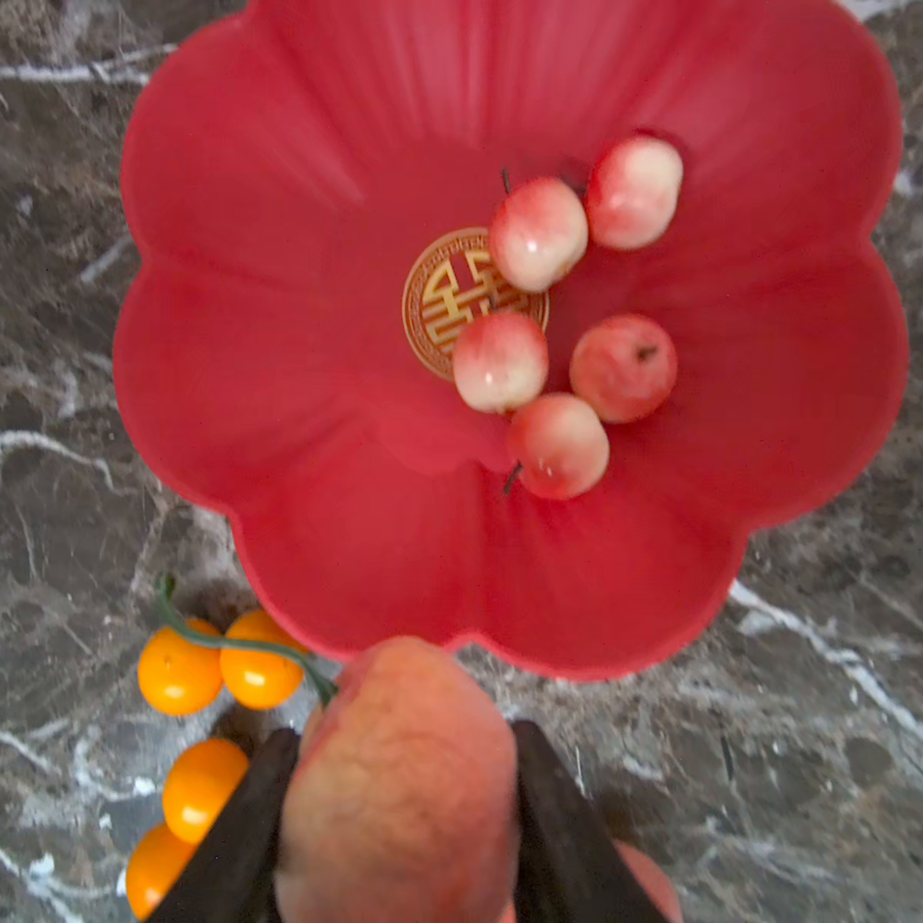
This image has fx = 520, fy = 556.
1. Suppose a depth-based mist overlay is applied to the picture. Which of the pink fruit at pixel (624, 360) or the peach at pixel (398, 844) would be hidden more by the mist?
the pink fruit
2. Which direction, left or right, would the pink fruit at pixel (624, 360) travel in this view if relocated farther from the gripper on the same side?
right
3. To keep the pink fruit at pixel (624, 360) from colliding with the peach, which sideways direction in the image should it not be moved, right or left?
left
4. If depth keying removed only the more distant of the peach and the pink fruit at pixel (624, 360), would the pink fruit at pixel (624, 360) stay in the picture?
no
